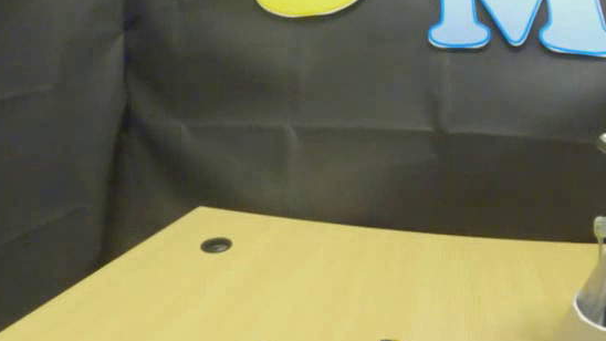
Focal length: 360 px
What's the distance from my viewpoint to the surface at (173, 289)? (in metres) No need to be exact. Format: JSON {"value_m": 0.51}
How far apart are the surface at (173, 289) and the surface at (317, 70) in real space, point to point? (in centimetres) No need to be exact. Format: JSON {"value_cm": 62}
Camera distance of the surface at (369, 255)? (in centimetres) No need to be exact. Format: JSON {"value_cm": 62}
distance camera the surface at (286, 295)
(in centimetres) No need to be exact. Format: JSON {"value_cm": 50}
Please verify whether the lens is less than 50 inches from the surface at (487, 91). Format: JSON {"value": true}
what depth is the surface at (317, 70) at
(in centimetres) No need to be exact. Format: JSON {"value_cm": 81}
